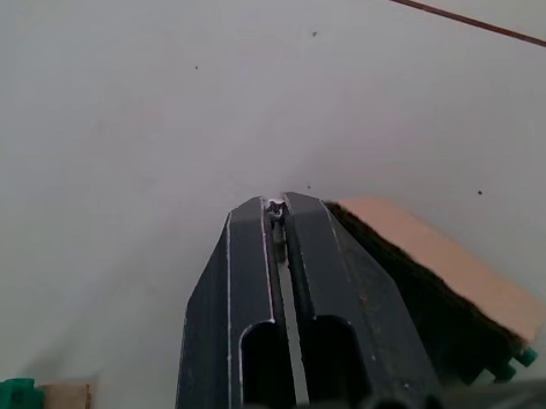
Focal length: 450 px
1. Say the depth of the point at (226, 171).
A. 0.140 metres
B. 0.082 metres
A
2. Say the depth of the point at (360, 272).
A. 0.185 metres
B. 0.115 metres
C. 0.071 metres
C
3. Say the depth of the point at (452, 202).
A. 0.191 metres
B. 0.118 metres
B
4. Say the depth of the point at (493, 51).
A. 0.267 metres
B. 0.073 metres
C. 0.140 metres
C
5. Say the depth of the point at (184, 346).
A. 0.031 metres
B. 0.066 metres
B
6. Say the depth of the point at (46, 386).
A. 0.120 metres
B. 0.211 metres
A
7. Find the distance between the point at (119, 398) and the camera.
A. 0.028 metres
B. 0.058 metres
C. 0.014 metres
D. 0.118 metres
D
